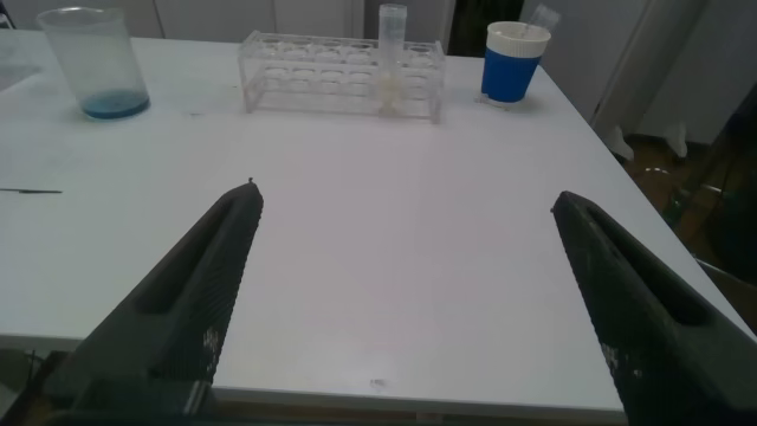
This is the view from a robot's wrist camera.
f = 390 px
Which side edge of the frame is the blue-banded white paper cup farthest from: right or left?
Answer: left
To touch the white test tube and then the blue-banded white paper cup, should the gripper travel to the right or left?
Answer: right
